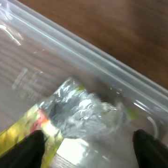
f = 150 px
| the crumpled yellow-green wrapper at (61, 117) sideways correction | left 3.4cm |
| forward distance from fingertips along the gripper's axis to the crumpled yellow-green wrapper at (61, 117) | 8.7cm |
